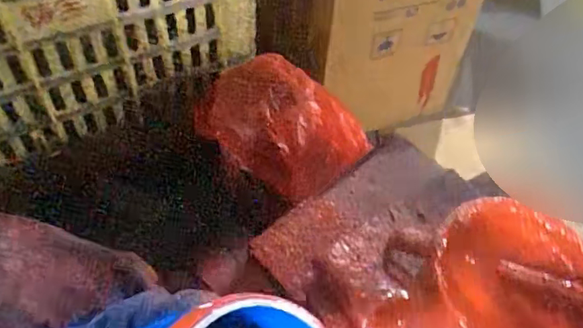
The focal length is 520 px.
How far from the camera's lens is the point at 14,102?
26.33 inches

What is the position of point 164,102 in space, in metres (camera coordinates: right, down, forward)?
(-0.184, -0.092, 0.778)

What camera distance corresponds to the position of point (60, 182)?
2.653 feet

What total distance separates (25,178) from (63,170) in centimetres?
5.1

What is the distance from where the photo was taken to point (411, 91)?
1100mm

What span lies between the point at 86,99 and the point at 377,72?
1.803ft

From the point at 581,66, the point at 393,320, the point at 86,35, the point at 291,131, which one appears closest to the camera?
the point at 393,320

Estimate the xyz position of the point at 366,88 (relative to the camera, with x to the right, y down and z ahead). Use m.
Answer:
(0.158, -0.159, 1.076)

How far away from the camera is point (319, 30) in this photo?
0.92m

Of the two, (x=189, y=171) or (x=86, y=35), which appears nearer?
(x=86, y=35)

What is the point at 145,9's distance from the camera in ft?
2.14

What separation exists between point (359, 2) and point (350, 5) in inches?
0.68

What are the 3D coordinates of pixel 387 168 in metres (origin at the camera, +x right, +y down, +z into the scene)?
(0.115, 0.004, 0.619)

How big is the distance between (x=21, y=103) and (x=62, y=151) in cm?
11.5

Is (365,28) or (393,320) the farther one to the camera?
(365,28)

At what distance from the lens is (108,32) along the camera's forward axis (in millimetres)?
655

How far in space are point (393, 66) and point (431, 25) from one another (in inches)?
4.55

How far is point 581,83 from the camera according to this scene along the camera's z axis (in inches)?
51.29

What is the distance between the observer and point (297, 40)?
96.6cm

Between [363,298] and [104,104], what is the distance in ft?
1.51

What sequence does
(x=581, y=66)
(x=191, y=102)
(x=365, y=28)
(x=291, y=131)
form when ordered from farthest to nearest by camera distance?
(x=581, y=66) → (x=365, y=28) → (x=191, y=102) → (x=291, y=131)

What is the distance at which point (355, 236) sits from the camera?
52.1 centimetres
